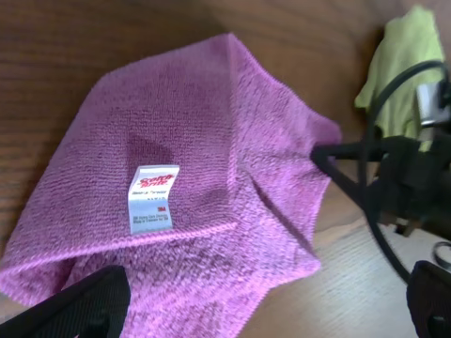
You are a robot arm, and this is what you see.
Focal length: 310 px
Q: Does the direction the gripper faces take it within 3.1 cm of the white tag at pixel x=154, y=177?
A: no
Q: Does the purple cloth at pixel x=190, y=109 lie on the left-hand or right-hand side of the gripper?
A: left
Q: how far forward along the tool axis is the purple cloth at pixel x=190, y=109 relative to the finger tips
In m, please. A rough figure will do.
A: approx. 0.09 m
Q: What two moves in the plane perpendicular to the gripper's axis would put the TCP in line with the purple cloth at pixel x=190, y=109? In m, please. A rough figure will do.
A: left 0.04 m, then up 0.03 m
